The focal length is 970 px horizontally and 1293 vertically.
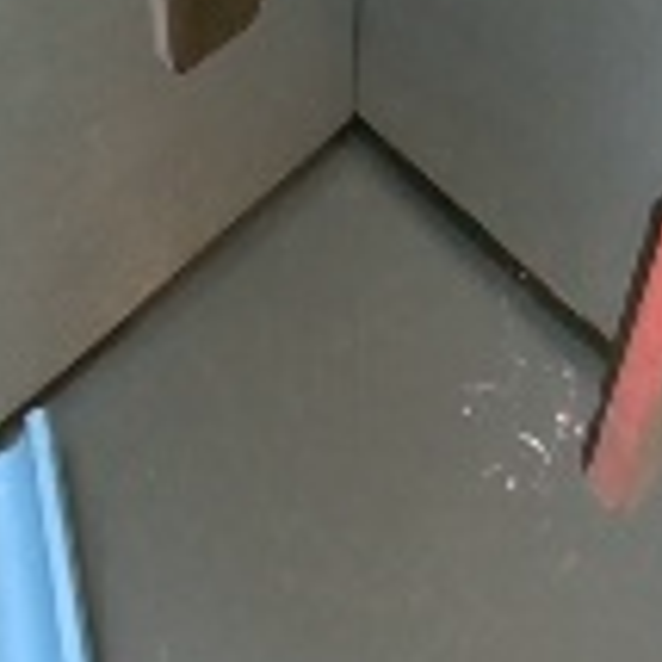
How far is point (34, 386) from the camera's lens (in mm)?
341

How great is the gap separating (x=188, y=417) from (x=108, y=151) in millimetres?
78

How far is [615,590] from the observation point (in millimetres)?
312

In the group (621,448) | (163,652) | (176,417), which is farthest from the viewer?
(176,417)

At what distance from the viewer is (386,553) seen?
12.57 inches

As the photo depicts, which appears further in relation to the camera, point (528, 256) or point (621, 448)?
point (528, 256)

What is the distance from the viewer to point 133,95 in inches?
14.14

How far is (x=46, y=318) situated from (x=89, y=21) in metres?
0.081

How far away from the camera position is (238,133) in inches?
15.07

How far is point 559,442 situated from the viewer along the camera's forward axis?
0.341 m

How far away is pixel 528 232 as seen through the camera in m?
0.370

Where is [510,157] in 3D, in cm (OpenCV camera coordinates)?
(6.9, -4.9, 37.5)

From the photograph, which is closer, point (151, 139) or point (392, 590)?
point (392, 590)

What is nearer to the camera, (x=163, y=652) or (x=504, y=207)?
(x=163, y=652)

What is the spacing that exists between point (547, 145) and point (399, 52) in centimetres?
7.2

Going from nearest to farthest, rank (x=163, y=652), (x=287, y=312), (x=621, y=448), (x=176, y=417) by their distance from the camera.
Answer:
(x=621, y=448) → (x=163, y=652) → (x=176, y=417) → (x=287, y=312)

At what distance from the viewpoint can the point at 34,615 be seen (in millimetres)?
298

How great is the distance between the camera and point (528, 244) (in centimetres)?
37.0

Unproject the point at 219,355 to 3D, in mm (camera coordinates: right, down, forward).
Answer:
(-41, 7, 360)

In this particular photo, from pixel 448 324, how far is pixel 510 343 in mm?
24

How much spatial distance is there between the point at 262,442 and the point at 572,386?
113 millimetres

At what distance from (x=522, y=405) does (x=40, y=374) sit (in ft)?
0.565

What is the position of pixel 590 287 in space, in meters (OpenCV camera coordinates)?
(0.095, -0.012, 0.357)
